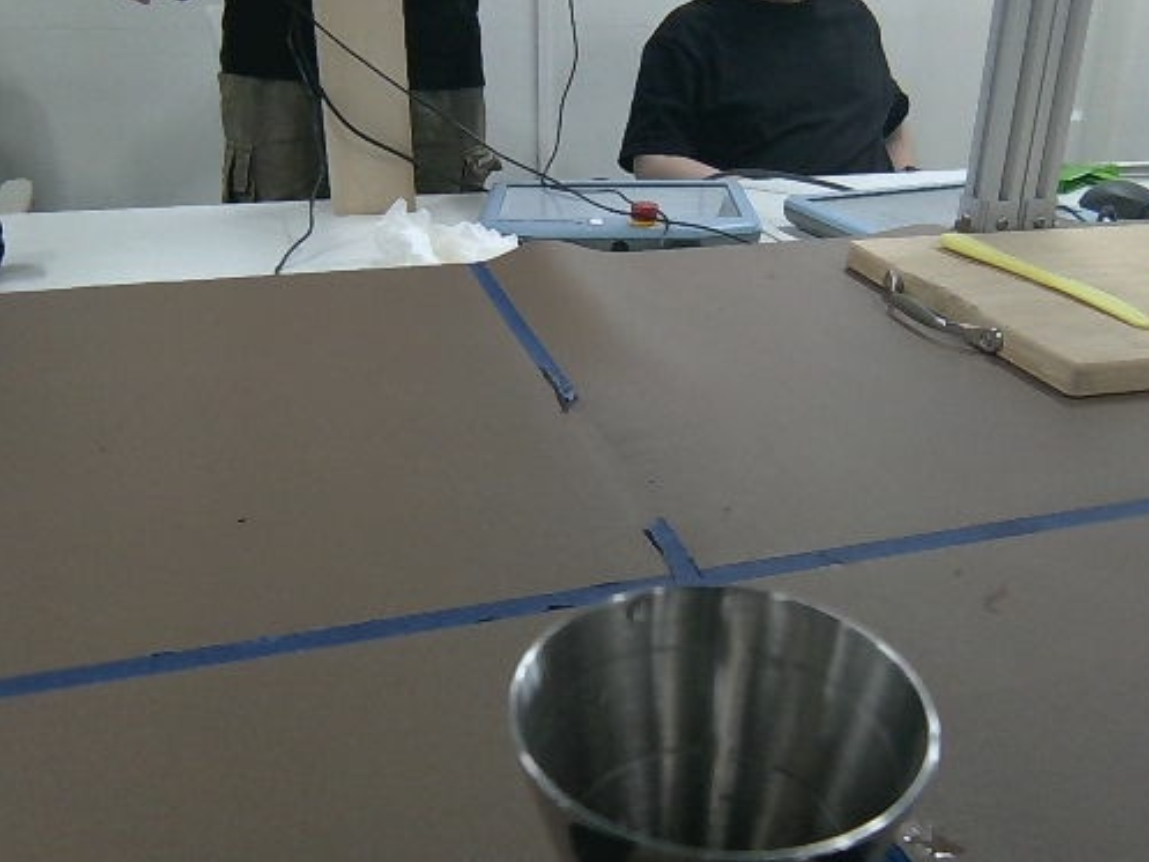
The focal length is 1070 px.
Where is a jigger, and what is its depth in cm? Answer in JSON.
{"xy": [731, 747], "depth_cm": 14.8}
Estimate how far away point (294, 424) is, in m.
0.473
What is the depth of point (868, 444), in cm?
46.5
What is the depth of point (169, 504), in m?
0.403
